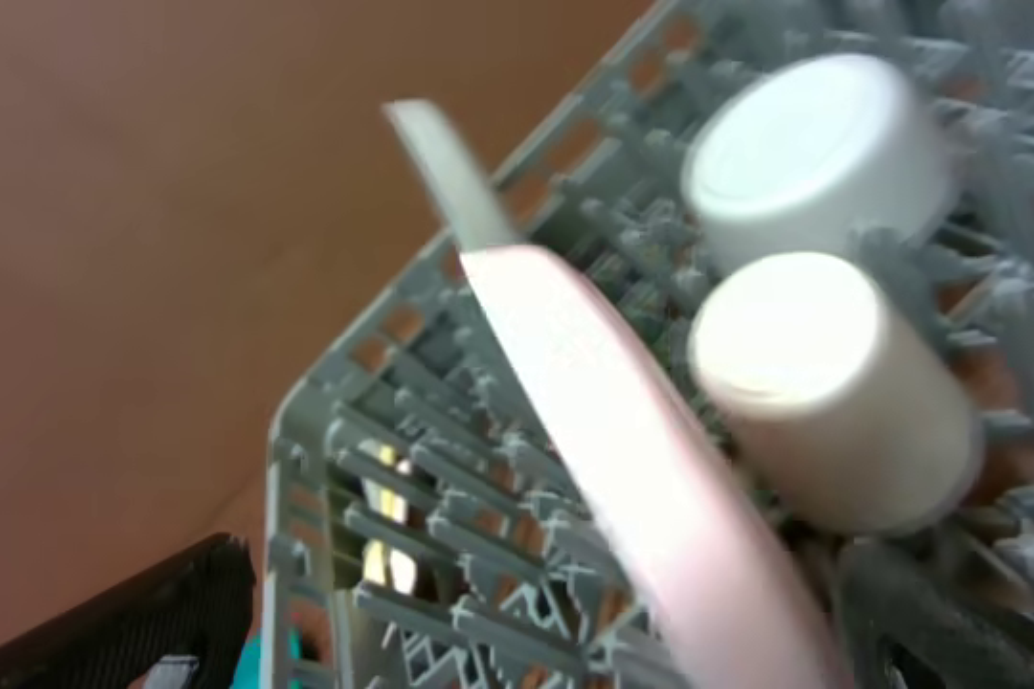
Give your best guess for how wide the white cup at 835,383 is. Roughly 6.2 cm.
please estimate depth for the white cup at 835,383 Roughly 16.5 cm.
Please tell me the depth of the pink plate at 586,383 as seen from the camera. Roughly 17.4 cm.
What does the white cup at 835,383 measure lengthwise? Roughly 10.2 cm.
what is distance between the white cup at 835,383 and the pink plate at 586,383 Roughly 6.6 cm.
